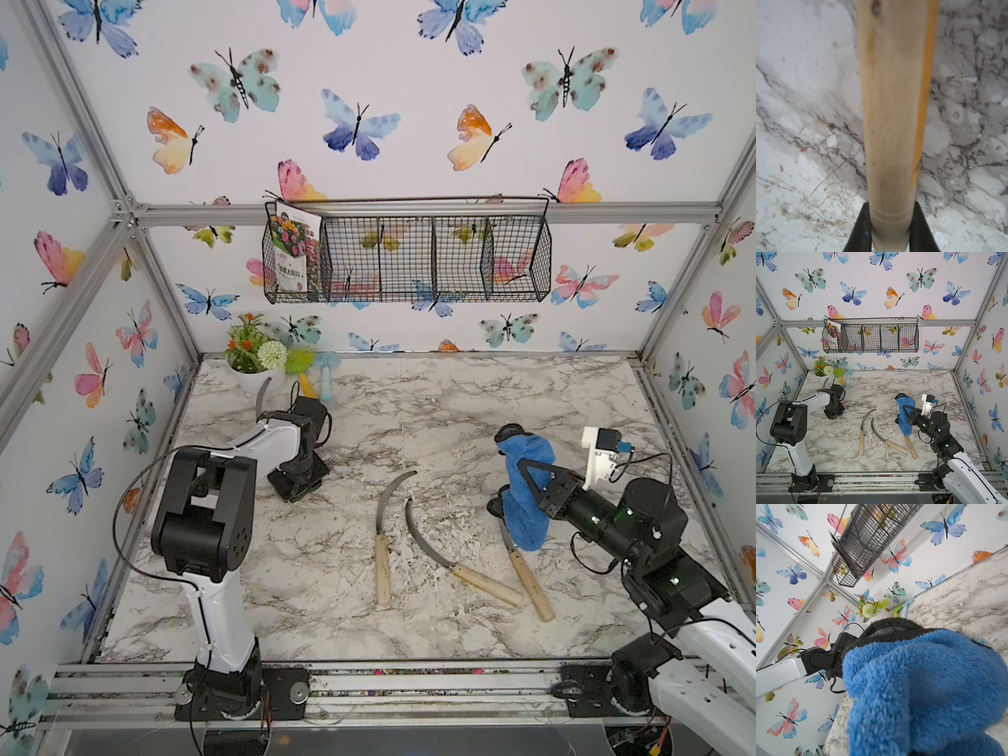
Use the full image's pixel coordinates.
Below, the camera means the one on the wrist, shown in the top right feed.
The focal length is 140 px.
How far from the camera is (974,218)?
98 mm

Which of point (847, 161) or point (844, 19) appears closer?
point (844, 19)

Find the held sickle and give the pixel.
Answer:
(892, 109)

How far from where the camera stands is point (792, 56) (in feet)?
0.248

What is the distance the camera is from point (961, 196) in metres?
0.093

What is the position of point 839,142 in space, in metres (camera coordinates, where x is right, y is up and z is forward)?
(-0.026, -0.010, 0.088)

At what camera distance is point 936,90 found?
7.6 centimetres

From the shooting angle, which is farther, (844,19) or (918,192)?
(918,192)

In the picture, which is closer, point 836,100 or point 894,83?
point 894,83

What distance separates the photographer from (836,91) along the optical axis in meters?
0.079

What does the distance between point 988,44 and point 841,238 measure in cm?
15.2

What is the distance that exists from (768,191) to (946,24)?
146mm

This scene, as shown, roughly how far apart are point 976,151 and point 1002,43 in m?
0.055

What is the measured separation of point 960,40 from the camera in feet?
0.226

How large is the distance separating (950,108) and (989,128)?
2.6cm

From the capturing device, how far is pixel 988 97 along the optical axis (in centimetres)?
7.5

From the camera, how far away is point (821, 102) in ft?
0.267

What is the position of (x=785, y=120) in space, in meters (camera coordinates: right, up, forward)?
(-0.057, 0.003, 0.086)
